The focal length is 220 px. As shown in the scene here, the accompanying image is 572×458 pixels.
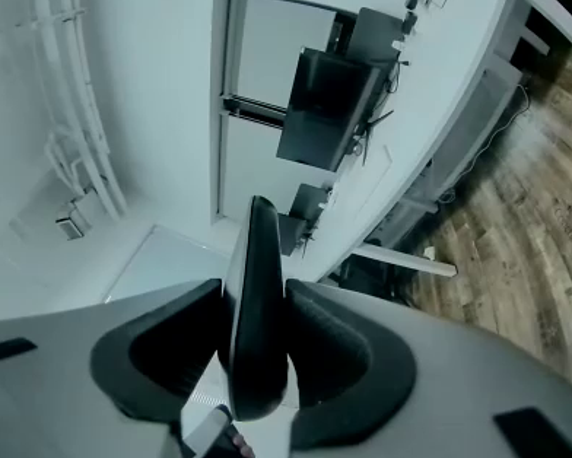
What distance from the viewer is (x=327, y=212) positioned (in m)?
1.617

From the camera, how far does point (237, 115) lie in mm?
1462

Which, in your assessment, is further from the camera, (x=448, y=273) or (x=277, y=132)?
(x=277, y=132)

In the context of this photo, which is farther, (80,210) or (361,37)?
(80,210)

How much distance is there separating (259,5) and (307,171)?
1232 millimetres

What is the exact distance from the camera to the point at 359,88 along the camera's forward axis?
81.5 cm

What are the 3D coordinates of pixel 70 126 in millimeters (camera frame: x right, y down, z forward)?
(-1655, -707, 1089)

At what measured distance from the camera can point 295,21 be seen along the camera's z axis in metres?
0.911

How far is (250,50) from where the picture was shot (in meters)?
1.084

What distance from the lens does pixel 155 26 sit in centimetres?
84.3

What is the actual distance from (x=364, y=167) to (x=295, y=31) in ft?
2.922

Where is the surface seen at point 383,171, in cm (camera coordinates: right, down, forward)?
(39.9, -21.9, 85.0)

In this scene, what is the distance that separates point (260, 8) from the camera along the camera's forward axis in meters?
0.866

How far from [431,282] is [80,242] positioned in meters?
3.315

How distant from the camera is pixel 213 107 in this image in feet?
4.344

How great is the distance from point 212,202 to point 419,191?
6.110 feet

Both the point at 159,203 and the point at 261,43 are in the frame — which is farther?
the point at 159,203
